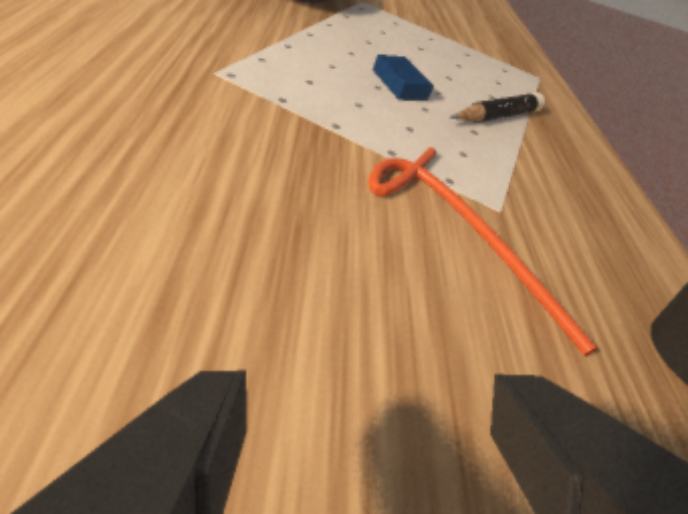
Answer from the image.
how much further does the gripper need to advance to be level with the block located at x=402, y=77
27.8 centimeters

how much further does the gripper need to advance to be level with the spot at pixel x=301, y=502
3.0 centimeters

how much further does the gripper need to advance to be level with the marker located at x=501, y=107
28.6 centimeters

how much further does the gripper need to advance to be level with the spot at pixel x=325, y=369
7.0 centimeters

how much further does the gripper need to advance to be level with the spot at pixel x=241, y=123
19.5 centimeters

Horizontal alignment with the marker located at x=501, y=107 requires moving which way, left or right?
right

